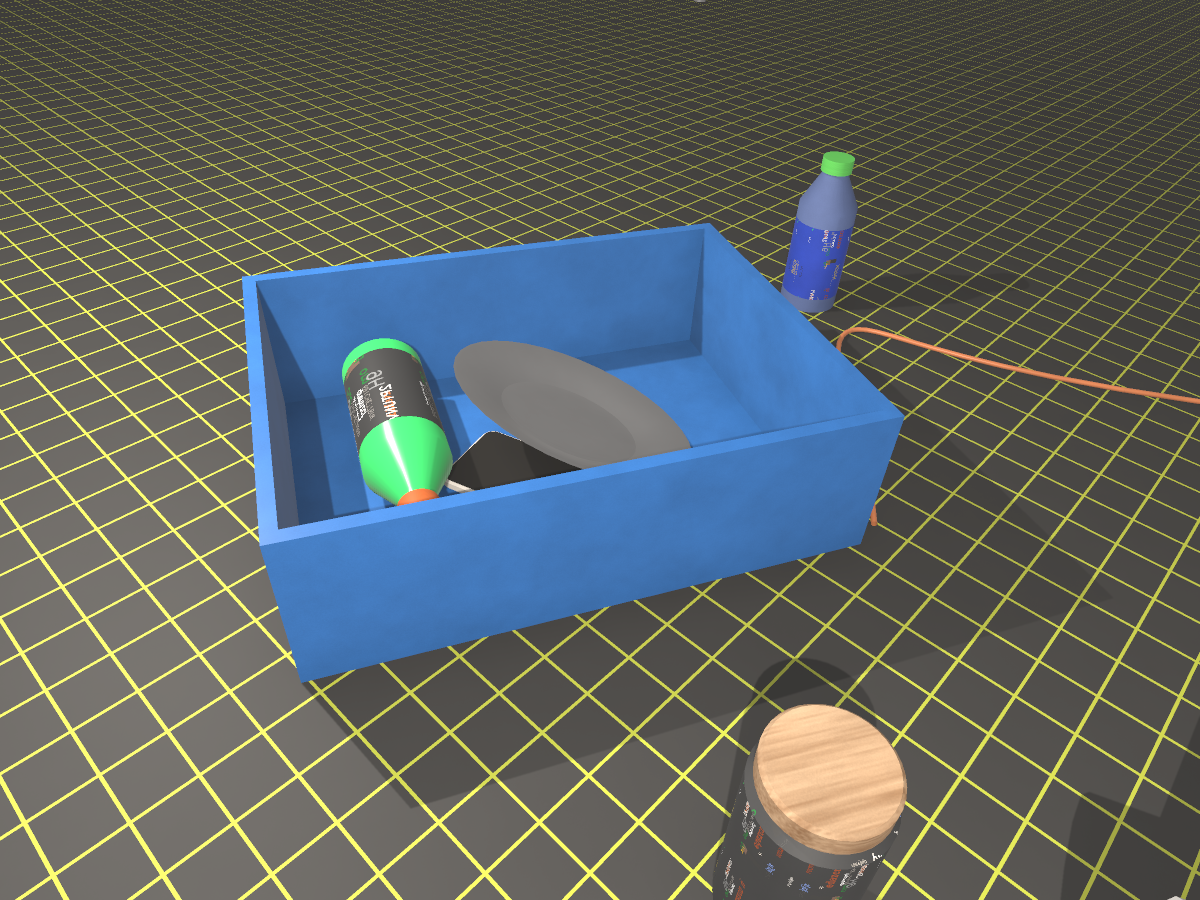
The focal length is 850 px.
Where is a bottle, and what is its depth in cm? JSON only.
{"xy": [821, 236], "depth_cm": 83.7}
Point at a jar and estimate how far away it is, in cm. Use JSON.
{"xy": [812, 809], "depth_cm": 33.2}
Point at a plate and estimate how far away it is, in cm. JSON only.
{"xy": [564, 405], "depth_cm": 69.8}
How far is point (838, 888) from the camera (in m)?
0.345
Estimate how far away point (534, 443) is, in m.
0.592
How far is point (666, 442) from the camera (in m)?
0.697
